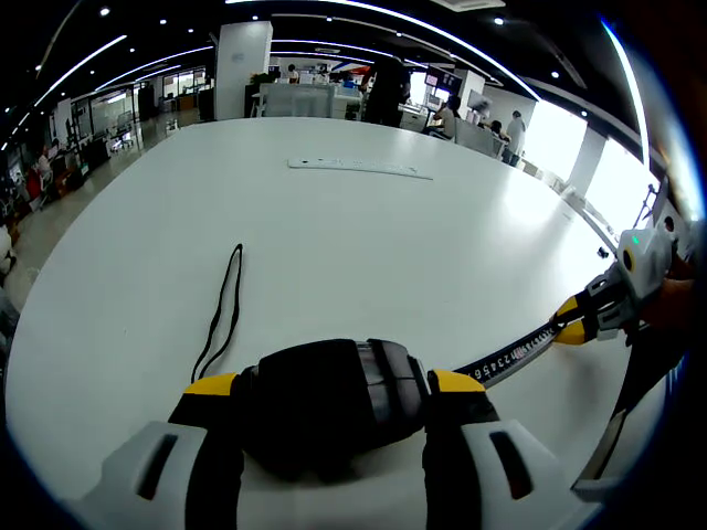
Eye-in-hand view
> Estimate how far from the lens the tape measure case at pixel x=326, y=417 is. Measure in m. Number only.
0.060
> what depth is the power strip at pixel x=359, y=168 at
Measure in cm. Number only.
41.0
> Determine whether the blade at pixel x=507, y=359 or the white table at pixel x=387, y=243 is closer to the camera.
blade
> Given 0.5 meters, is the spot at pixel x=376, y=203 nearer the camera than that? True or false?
true
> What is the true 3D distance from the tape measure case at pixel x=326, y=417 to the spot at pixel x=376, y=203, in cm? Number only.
29.9
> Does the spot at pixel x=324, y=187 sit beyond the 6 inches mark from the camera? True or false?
true
